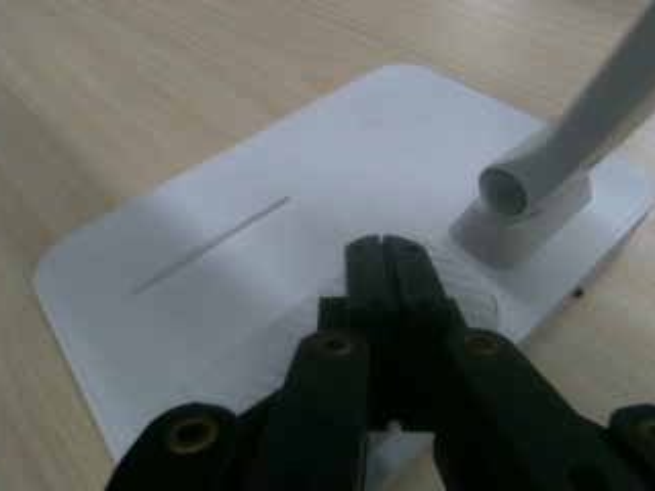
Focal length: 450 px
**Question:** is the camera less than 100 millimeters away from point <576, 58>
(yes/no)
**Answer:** no

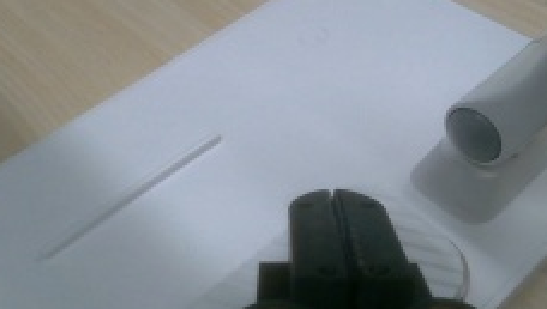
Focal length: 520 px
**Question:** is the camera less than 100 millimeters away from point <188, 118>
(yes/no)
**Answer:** no

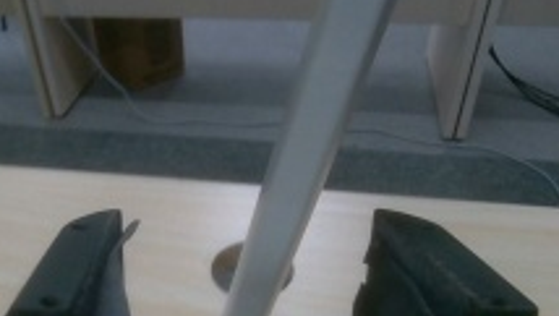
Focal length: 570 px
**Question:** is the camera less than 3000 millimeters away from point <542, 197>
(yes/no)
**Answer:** yes

